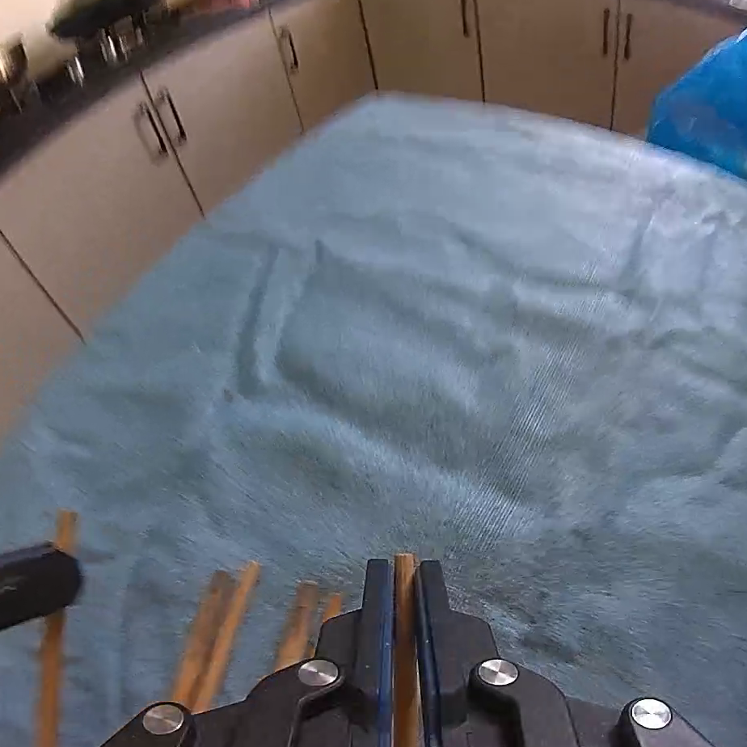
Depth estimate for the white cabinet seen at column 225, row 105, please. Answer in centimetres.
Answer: The white cabinet seen at column 225, row 105 sits about 86.9cm away.
